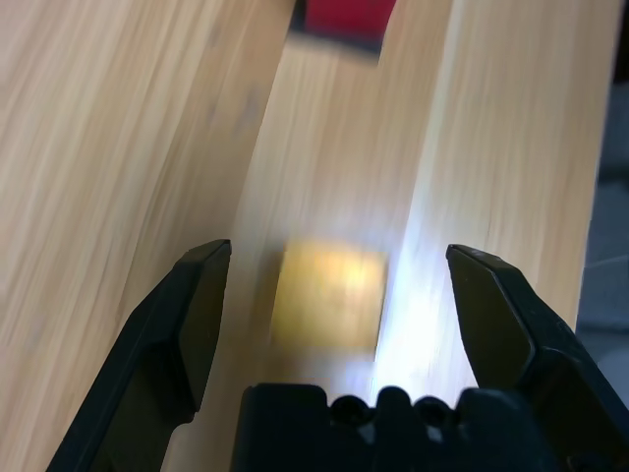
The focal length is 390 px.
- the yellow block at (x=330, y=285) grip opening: 3.8 cm
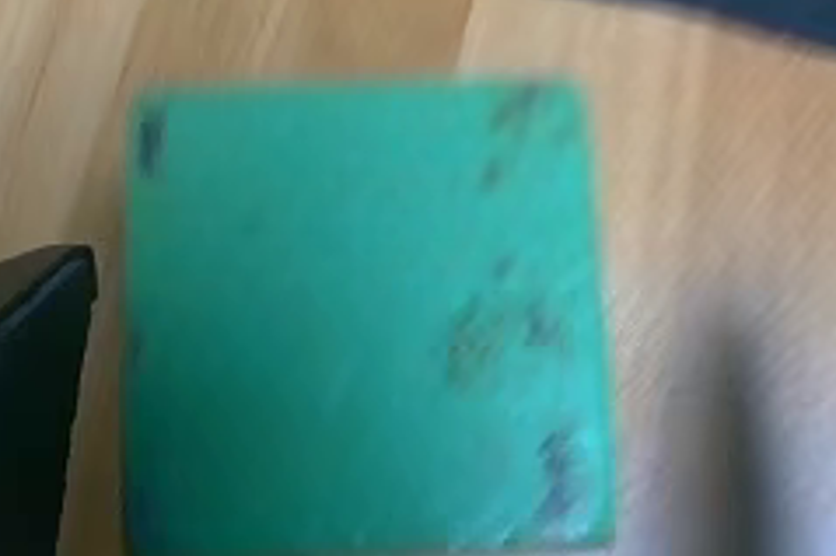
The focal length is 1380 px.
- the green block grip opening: 3.7 cm
